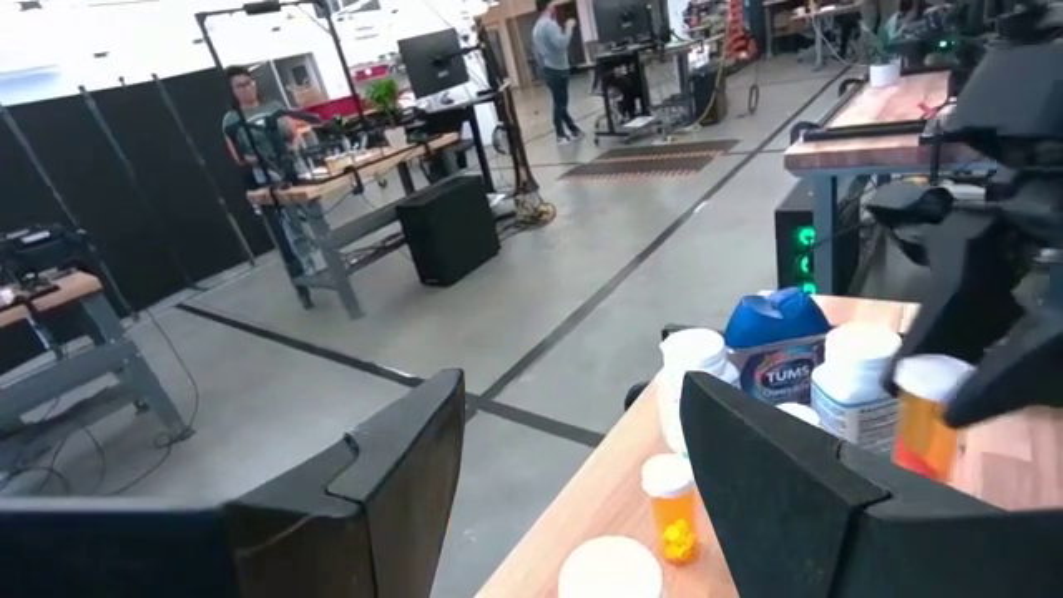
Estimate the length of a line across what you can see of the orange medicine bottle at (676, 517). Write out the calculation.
Real span ≈ 6.4 cm
Edges: (661, 456), (688, 562)
Span in pixels = √((688 - 661)² + (562 - 456)²) = 109 px
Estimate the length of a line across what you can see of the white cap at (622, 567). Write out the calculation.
Real span ≈ 4.4 cm
Edges: (562, 567), (660, 567)
Span in pixels = 660 - 562 = 98 px
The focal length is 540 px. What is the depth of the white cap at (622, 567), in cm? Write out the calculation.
Depth = focal length · real span / span in pixels = 540 · 4.4 / 98 = 24.2 cm
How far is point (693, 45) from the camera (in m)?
5.430
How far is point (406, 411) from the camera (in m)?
0.084
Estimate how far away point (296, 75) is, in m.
4.108
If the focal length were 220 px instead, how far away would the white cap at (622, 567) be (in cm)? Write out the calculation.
Depth = focal length · real span / span in pixels = 220 · 4.4 / 98 = 9.9 cm
